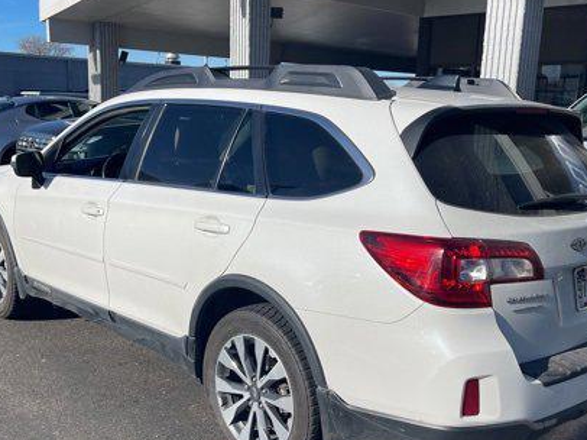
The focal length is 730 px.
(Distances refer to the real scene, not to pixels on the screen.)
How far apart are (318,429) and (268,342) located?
42cm

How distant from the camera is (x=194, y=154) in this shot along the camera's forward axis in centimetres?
375

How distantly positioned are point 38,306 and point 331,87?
321 centimetres

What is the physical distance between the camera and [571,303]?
9.49 feet

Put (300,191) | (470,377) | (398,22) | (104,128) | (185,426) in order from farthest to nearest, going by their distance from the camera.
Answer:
(398,22) → (104,128) → (185,426) → (300,191) → (470,377)

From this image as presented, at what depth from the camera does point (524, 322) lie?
8.85 ft

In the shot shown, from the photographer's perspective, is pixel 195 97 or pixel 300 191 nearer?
pixel 300 191

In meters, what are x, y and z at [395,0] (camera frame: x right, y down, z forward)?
(2.50, -5.35, 18.31)

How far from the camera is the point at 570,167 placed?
337 centimetres

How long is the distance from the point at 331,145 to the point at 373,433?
3.89 ft

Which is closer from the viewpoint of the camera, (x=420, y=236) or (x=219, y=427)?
(x=420, y=236)

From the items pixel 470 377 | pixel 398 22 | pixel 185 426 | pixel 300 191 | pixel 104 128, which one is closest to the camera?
pixel 470 377

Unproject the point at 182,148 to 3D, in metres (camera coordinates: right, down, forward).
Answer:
(-0.58, -0.37, 3.84)

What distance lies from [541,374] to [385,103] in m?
1.25

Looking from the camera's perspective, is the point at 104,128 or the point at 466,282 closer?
the point at 466,282

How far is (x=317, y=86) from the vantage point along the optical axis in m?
3.36

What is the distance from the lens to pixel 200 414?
3.81m

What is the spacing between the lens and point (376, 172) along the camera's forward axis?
286cm

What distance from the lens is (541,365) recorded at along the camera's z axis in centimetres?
275

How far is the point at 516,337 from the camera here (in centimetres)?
268

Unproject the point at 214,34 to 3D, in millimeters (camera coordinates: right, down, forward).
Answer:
(-2717, -6372, 25554)

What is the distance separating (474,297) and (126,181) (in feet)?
7.20

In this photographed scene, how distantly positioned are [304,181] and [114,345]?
2.36 metres
